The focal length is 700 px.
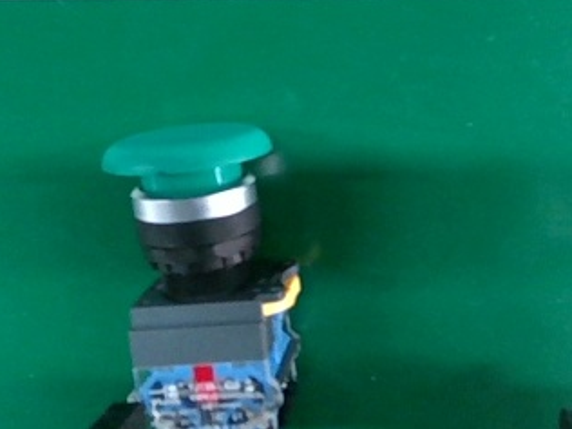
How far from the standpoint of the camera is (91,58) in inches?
7.37

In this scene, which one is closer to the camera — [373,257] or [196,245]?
[196,245]

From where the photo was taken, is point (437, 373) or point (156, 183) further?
point (437, 373)

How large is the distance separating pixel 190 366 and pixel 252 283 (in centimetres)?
2.3

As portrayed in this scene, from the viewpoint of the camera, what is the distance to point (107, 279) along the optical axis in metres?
0.20

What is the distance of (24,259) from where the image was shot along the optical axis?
201mm

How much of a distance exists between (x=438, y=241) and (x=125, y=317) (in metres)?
0.09

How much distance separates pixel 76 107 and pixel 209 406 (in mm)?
84

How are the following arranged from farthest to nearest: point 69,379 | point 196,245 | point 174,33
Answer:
point 69,379 → point 174,33 → point 196,245

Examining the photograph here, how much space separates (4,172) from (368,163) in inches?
3.77

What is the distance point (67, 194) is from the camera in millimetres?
195

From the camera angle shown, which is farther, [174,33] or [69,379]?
[69,379]

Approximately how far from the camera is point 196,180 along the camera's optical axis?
16.1 centimetres

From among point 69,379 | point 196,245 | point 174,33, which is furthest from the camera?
point 69,379

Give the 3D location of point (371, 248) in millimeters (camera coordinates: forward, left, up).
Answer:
(183, -23, -9)

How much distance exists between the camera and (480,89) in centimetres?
16.9

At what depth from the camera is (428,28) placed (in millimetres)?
169

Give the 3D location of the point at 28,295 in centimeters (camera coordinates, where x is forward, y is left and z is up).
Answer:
(20.3, 6.8, -2.1)

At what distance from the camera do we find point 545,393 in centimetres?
18.1

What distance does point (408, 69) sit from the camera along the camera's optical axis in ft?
0.56

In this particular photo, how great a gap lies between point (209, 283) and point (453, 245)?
0.204 feet

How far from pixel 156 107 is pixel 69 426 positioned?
0.302ft

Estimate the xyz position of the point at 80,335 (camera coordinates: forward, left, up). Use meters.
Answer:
(0.203, 0.054, -0.032)
